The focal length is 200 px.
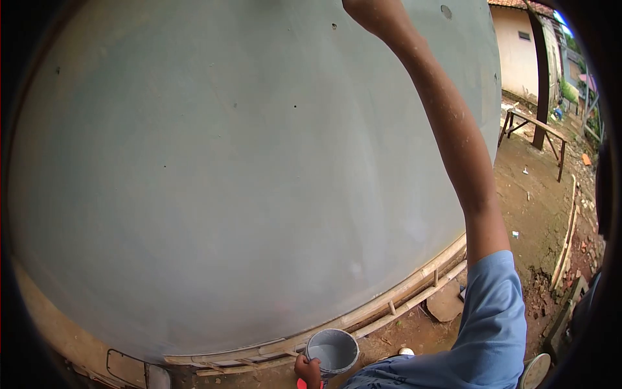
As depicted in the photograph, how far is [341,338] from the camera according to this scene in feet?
1.938

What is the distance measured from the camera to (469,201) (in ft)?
0.706

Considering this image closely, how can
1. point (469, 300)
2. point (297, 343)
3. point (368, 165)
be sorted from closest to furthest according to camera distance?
point (469, 300)
point (368, 165)
point (297, 343)

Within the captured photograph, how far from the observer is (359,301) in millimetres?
1046

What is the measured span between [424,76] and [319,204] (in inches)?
16.31

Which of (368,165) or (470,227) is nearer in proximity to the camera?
(470,227)

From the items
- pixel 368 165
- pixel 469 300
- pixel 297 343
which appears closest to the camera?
pixel 469 300

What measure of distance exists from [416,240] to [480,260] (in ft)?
2.607

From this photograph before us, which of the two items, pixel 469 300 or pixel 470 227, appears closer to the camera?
pixel 469 300

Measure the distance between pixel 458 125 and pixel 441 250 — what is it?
128.5cm

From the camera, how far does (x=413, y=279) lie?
104.6cm

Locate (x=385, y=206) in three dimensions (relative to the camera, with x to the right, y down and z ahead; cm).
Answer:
(25.8, 6.0, 64.4)

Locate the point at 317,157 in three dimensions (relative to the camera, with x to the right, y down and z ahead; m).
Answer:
(0.018, -0.074, 0.463)

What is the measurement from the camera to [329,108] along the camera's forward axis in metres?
0.410

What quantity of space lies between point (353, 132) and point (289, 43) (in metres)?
0.256

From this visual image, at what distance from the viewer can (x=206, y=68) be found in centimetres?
28.6

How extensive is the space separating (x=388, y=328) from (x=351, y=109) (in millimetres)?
1621

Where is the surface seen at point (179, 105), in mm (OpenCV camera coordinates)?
(-257, -165, 306)

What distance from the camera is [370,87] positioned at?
0.410 m

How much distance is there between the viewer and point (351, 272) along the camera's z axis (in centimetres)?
78.8

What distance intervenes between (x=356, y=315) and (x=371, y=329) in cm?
40.8

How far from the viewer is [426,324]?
1.102m
